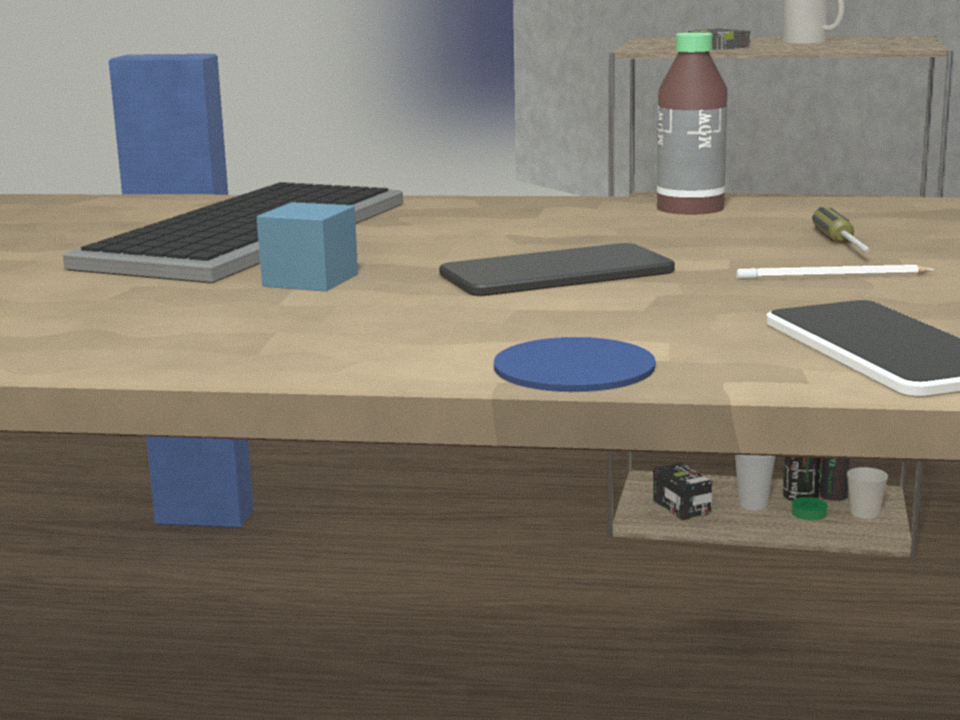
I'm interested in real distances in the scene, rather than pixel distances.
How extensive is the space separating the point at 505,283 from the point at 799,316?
20.1 centimetres

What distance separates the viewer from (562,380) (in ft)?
2.430

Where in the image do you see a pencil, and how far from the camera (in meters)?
(831,272), 0.950 meters

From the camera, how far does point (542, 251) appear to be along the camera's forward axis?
1.053 metres

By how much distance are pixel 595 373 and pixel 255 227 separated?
0.420 metres

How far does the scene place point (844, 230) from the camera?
3.425 feet

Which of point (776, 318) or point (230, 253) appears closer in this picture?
point (776, 318)

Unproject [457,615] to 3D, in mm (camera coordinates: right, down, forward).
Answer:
(-38, 435, 2371)

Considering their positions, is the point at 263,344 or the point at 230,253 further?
the point at 230,253

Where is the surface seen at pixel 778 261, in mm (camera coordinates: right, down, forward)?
(215, -71, 1004)

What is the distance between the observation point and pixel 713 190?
1169 mm

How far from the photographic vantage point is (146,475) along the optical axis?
3020 mm

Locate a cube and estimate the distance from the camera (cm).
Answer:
(307, 246), 94.6 cm

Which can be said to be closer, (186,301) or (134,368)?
(134,368)

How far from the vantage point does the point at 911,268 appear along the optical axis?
3.119 feet

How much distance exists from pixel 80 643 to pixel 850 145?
10.654 ft

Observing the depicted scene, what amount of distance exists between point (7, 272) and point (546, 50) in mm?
5196

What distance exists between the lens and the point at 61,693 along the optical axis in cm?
215.8

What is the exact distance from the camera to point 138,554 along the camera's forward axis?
2636 mm
